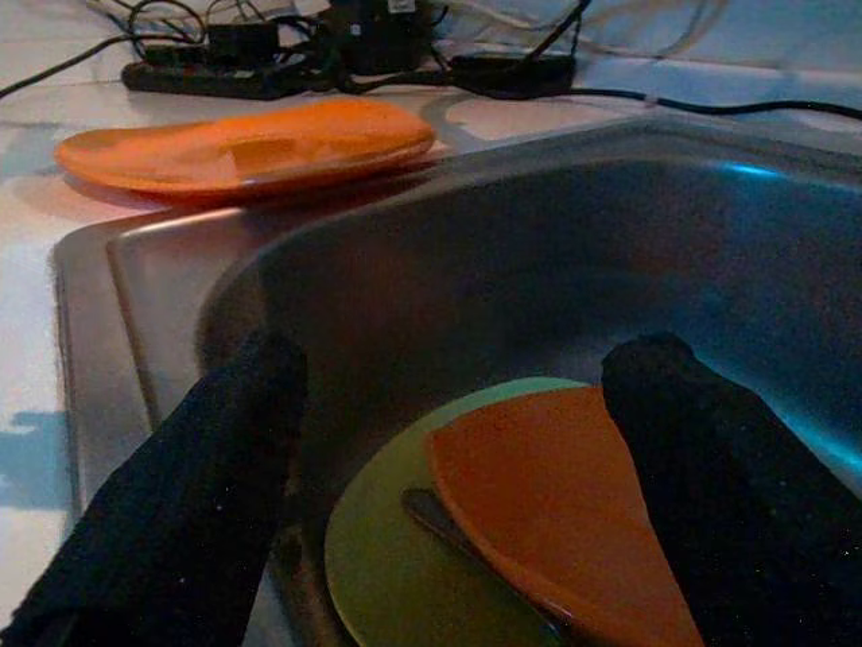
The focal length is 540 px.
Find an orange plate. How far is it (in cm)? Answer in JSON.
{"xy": [251, 143], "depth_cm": 38.0}
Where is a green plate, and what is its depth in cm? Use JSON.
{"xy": [406, 568], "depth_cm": 27.6}
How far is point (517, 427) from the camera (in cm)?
28.6
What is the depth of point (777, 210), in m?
0.304
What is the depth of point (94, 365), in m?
0.164
